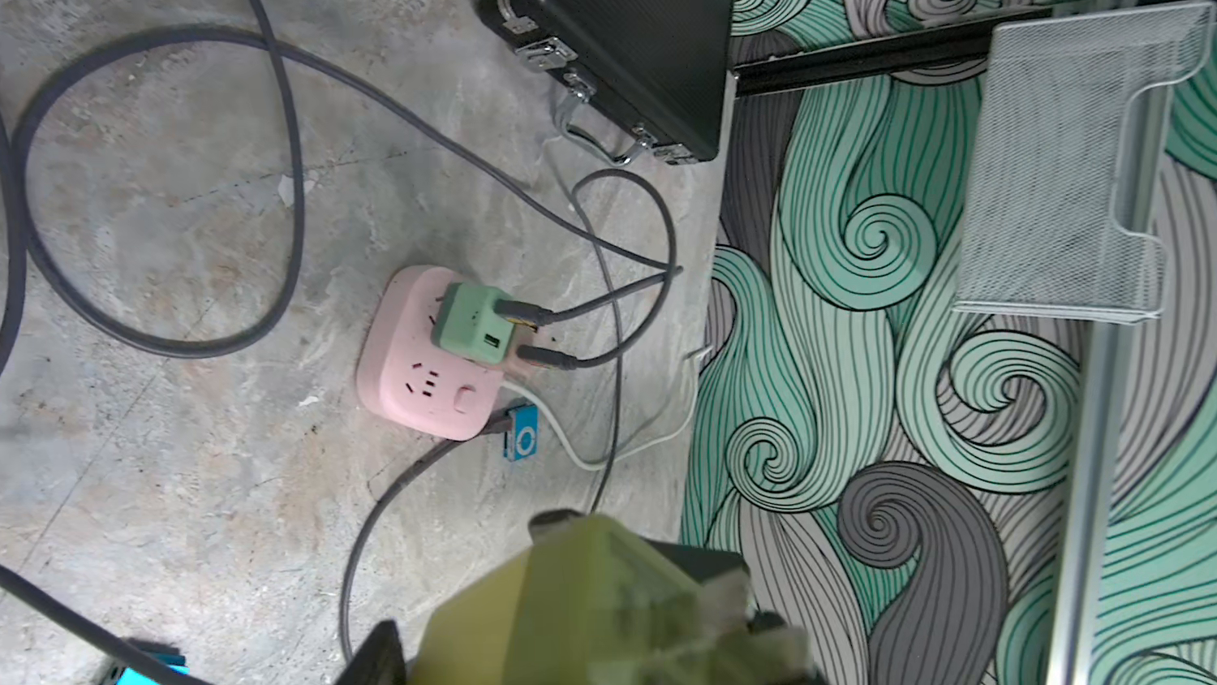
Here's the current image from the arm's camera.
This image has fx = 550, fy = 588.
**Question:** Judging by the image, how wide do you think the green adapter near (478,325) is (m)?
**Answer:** approximately 0.049 meters

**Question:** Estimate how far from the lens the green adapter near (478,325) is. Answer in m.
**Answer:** approximately 0.321 meters

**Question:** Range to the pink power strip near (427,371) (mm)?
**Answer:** approximately 347 millimeters

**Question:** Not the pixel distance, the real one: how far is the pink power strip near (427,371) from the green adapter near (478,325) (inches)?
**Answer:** approximately 2.1 inches

